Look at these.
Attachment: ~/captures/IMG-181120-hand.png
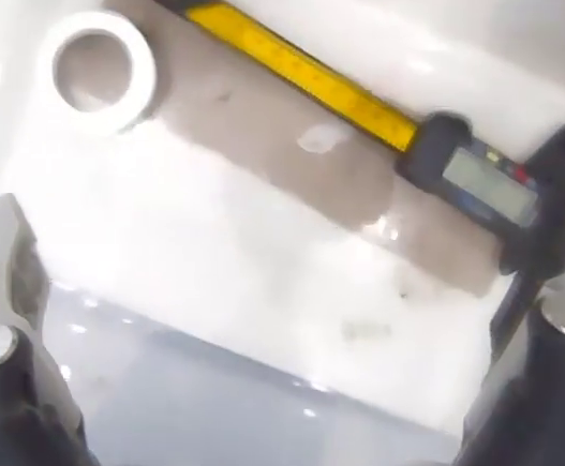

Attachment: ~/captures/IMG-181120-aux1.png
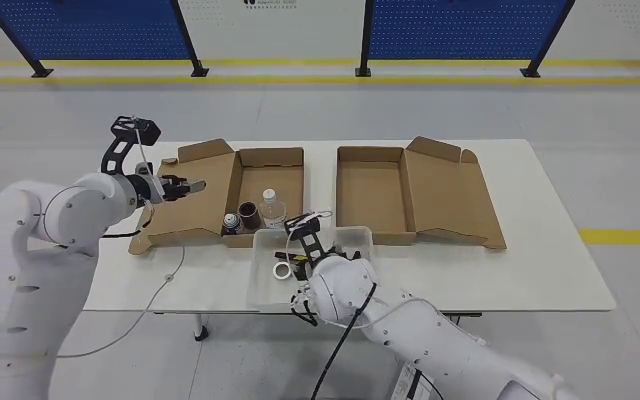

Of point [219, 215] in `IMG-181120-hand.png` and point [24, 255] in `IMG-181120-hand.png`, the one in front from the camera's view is point [24, 255] in `IMG-181120-hand.png`.
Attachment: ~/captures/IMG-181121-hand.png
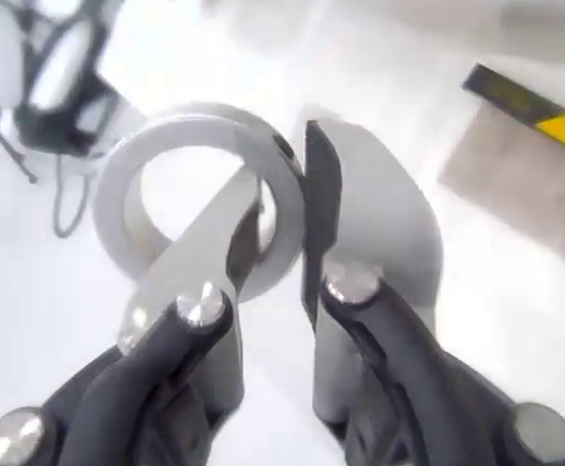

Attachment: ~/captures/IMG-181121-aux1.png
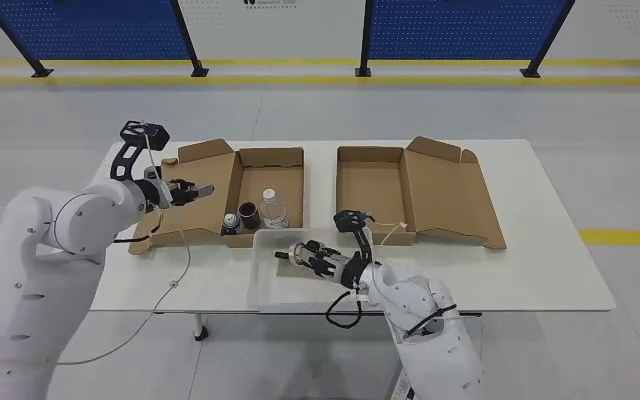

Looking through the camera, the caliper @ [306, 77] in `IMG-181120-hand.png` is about 21.6 centimetres away.
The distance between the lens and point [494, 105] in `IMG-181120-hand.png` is 22.6 centimetres.
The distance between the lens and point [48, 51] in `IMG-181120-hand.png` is 20.8 centimetres.
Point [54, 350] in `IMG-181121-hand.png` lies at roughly 236.4 centimetres from the camera.
